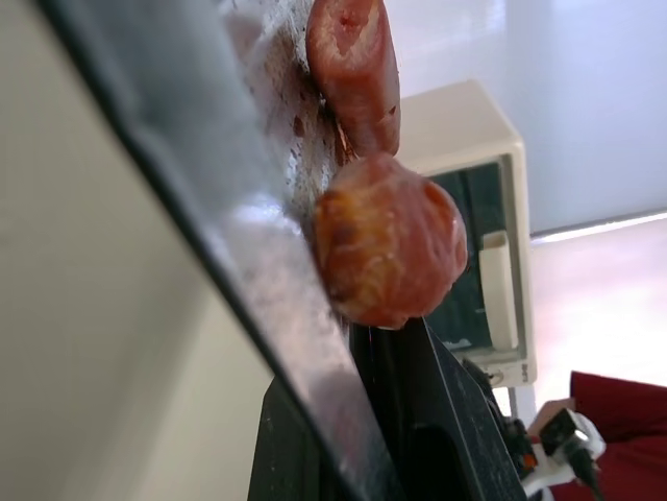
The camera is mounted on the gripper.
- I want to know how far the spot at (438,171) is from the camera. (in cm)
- 34.1cm
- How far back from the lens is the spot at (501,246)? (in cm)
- 38.0cm
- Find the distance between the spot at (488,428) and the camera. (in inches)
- 2.5in
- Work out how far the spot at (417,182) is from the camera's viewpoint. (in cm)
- 6.5cm
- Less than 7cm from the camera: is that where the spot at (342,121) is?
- no
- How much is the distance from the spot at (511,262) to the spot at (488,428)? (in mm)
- 367mm
